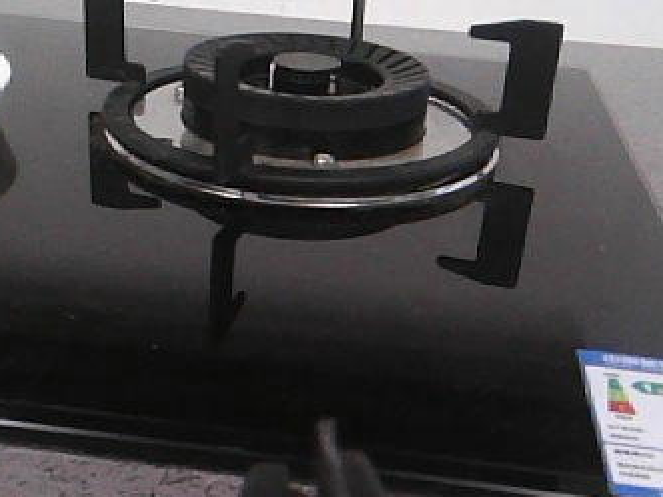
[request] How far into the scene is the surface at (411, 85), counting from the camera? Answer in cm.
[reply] ~42.4cm.
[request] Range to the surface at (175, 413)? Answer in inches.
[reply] ~9.8in.
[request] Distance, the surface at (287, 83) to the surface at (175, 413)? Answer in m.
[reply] ~0.212m.
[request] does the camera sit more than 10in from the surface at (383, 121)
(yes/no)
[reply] Yes.
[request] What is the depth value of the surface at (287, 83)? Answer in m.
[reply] ~0.427m.
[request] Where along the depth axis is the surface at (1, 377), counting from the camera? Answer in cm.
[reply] ~25.8cm.
